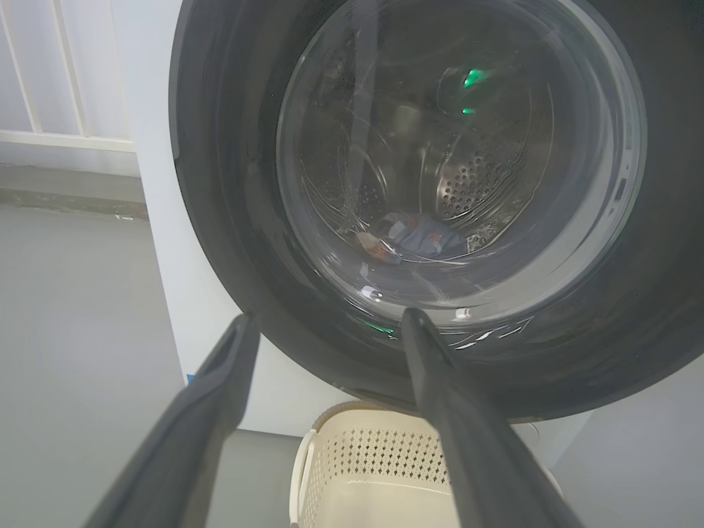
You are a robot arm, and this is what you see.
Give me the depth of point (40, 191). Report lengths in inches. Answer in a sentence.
Its depth is about 44.2 inches.
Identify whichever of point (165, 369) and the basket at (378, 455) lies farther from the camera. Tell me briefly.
Looks like point (165, 369).
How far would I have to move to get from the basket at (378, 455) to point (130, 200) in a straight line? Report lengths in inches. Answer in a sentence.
I get 42.6 inches.
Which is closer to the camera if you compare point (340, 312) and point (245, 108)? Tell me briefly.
Point (245, 108).
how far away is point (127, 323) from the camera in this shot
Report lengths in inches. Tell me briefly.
Somewhere near 30.0 inches.
